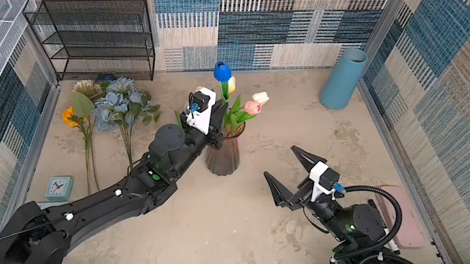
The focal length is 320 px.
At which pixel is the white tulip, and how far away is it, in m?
(260, 97), 0.839 m
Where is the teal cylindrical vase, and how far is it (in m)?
(341, 88), 1.058 m
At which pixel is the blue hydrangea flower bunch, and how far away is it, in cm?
(120, 103), 100.5 cm
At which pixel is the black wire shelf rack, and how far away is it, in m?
(82, 29), 1.123 m
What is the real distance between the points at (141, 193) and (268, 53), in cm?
84.3
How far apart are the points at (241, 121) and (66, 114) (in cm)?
59.9
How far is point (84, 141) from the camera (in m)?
1.01
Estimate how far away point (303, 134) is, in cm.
105.6
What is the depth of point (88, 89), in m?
1.11
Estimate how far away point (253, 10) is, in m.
1.09
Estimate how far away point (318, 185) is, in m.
0.64
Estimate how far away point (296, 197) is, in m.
0.66
